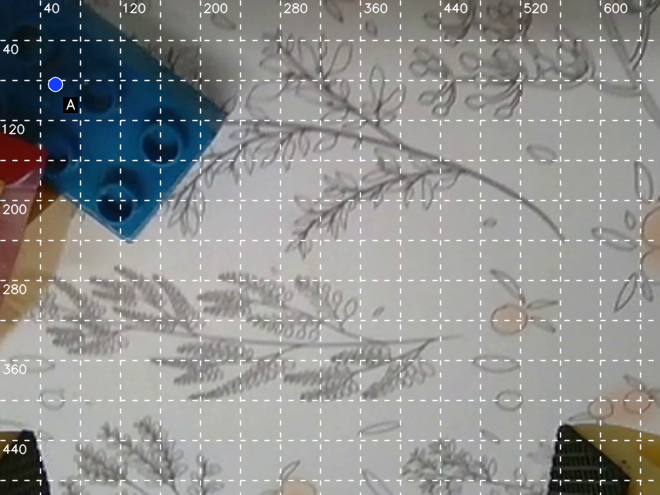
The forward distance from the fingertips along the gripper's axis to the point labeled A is 7.6 cm.
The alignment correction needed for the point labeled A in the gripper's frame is 4.8 cm left and 2.4 cm up.
